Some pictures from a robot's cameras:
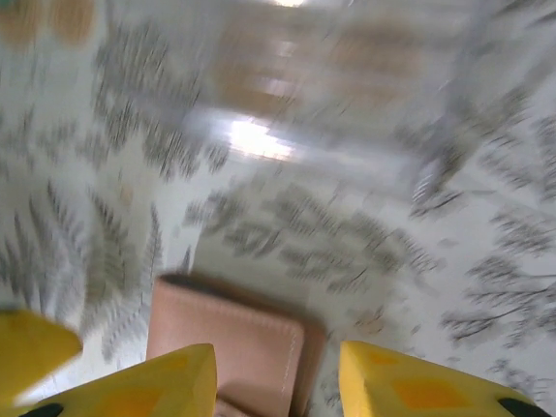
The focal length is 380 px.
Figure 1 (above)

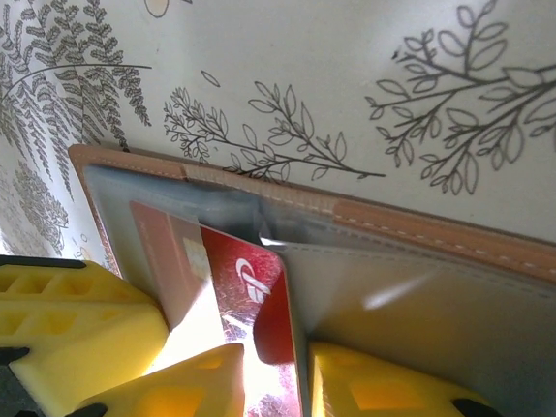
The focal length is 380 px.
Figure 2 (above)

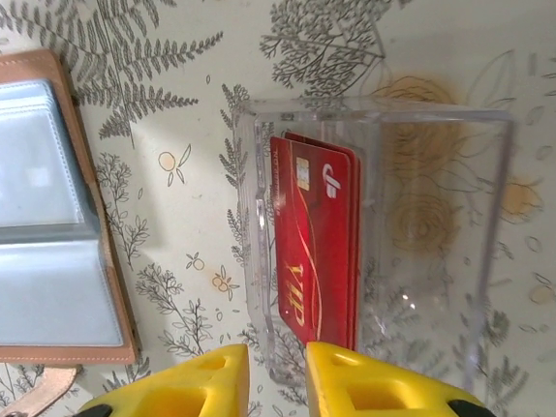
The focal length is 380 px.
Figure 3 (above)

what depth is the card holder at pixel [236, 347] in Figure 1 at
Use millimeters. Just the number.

151

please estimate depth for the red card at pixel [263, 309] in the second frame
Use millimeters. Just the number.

87

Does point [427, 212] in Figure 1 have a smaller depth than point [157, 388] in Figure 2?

No.

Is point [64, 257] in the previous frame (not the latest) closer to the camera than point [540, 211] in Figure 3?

No.

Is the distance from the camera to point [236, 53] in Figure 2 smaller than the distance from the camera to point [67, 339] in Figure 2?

Yes.

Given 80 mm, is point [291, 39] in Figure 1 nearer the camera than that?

No.

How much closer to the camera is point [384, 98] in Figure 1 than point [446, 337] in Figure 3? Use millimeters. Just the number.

47

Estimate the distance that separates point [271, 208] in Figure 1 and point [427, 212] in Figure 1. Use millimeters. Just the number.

60

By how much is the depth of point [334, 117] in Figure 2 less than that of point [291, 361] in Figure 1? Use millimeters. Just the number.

80

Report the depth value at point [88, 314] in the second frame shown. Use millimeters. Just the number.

108

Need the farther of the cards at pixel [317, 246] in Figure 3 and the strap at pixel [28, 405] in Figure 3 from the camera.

strap

